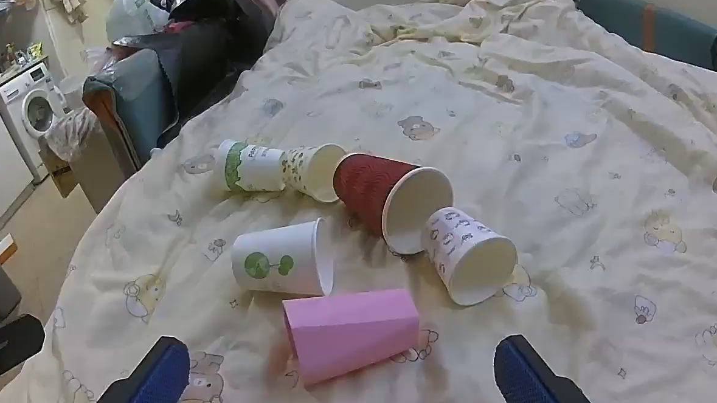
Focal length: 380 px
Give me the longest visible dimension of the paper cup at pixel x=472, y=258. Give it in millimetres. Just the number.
88
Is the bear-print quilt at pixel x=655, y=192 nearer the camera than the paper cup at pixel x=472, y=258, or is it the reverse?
paper cup
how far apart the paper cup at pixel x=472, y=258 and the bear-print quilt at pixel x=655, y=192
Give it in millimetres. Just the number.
304
